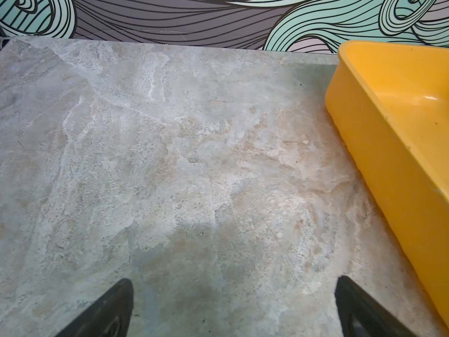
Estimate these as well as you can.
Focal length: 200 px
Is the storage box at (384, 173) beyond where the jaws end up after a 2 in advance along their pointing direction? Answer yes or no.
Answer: yes
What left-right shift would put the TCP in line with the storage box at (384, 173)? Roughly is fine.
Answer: 6 in right
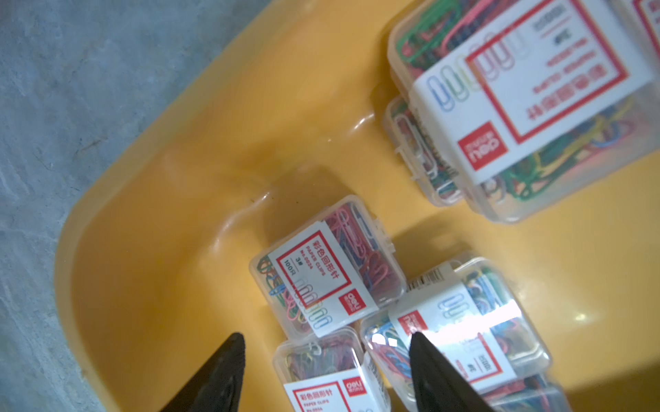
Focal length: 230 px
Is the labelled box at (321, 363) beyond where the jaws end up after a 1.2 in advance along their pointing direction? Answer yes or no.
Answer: no
